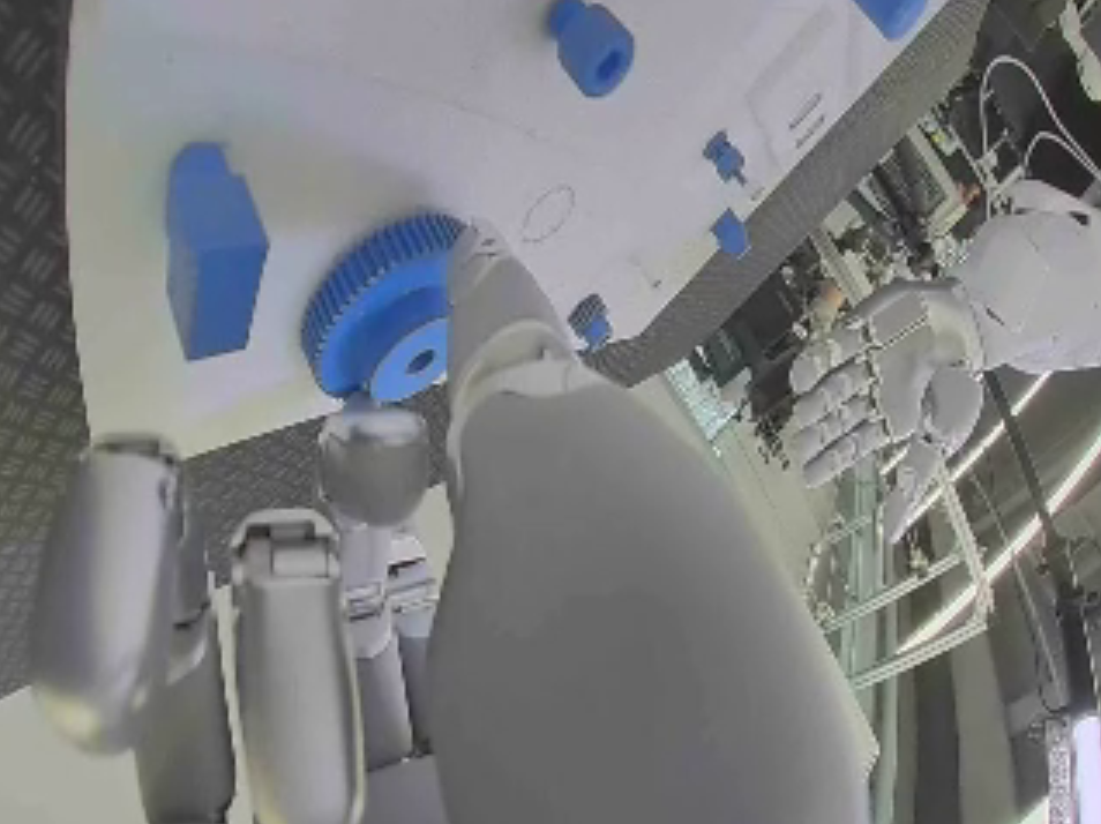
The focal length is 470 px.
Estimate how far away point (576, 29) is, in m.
0.070
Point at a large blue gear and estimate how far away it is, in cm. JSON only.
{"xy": [372, 327], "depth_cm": 12.0}
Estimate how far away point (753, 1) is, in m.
0.108
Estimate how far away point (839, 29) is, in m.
0.144
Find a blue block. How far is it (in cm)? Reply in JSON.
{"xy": [216, 240], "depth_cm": 6.0}
